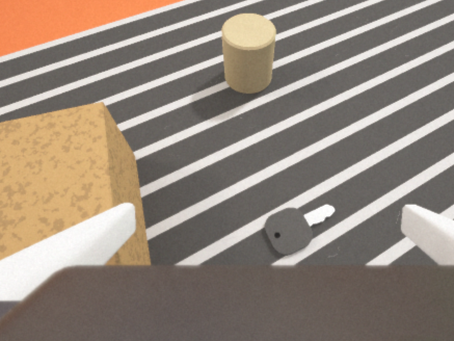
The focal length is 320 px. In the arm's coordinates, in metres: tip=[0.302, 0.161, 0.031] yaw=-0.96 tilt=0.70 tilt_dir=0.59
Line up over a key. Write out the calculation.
Key: at (293, 228)
Where the gripper would land if lowered vertically: (261, 259)
Error right in the picture: about 0.020 m
Error up in the picture: about 0.019 m
Picture right, in the arm's axes = (cos(yaw), sin(yaw)) = (cos(-0.96), sin(-0.96)) = (0.574, -0.819)
Picture up, in the arm's axes = (-sin(yaw), cos(yaw)) = (0.819, 0.574)
Move = error right * picture right + error up * picture up = 0.020 * (0.574, -0.819) + 0.019 * (0.819, 0.574) = (0.027, -0.005) m
Target = tip + move = (0.302, 0.161) + (0.027, -0.005) = (0.329, 0.156) m
Length of the move = sqrt(0.027^2 + (-0.005)^2) = 0.027 m
Lined up to begin with (within 0.02 m)? 0.027 >= 0.02, so no
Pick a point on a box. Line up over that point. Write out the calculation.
Box: at (25, 188)
Where the gripper would land if lowered vertically: (261, 259)
Error right in the picture: about -0.113 m
Error up in the picture: about 0.018 m
Picture right, in the arm's axes = (cos(yaw), sin(yaw)) = (cos(-0.96), sin(-0.96)) = (0.574, -0.819)
Picture up, in the arm's axes = (-sin(yaw), cos(yaw)) = (0.819, 0.574)
Move = error right * picture right + error up * picture up = -0.113 * (0.574, -0.819) + 0.018 * (0.819, 0.574) = (-0.050, 0.103) m
Target = tip + move = (0.302, 0.161) + (-0.050, 0.103) = (0.252, 0.264) m
Length of the move = sqrt((-0.050)^2 + 0.103^2) = 0.114 m
Lined up to begin with (within 0.02 m)? 0.114 >= 0.02, so no
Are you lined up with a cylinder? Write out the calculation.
Cylinder: at (248, 52)
Where the gripper would land if lowered vertically: (261, 259)
Error right in the picture: about -0.010 m
Error up in the picture: about 0.133 m
Picture right, in the arm's axes = (cos(yaw), sin(yaw)) = (cos(-0.96), sin(-0.96)) = (0.574, -0.819)
Picture up, in the arm's axes = (-sin(yaw), cos(yaw)) = (0.819, 0.574)
Move = error right * picture right + error up * picture up = -0.010 * (0.574, -0.819) + 0.133 * (0.819, 0.574) = (0.103, 0.085) m
Target = tip + move = (0.302, 0.161) + (0.103, 0.085) = (0.405, 0.246) m
Length of the move = sqrt(0.103^2 + 0.085^2) = 0.134 m
Lined up (within 0.02 m)? 0.134 >= 0.02, so no
